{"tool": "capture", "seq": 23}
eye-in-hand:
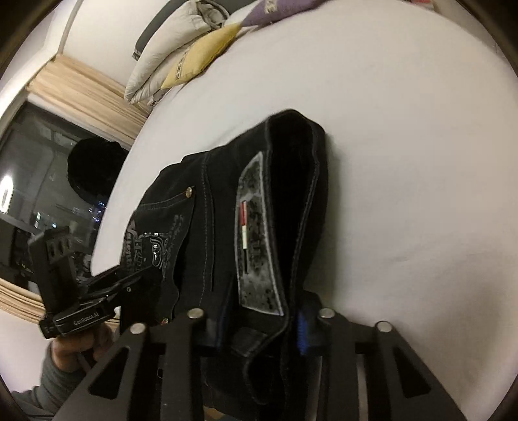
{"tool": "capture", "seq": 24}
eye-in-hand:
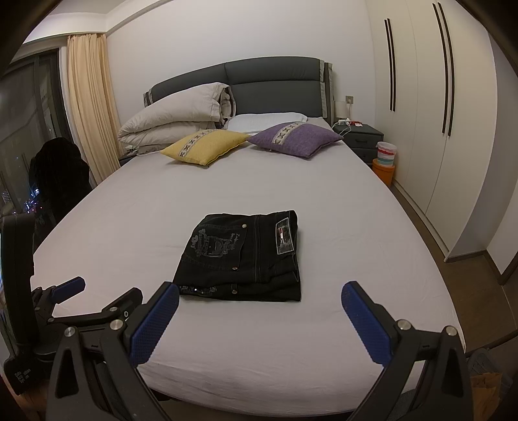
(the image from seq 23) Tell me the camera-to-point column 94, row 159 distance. ~1.50 m
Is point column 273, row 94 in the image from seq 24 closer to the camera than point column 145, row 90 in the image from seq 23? no
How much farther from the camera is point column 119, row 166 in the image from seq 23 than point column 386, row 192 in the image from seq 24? 0.91 m
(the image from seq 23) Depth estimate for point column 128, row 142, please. ~1.98 m
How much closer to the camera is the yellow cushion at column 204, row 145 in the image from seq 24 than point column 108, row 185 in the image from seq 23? 0.46 m
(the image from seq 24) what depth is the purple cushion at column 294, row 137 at ~1.18 m
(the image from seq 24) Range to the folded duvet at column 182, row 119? ~1.58 m
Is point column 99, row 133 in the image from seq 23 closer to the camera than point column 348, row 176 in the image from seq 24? no
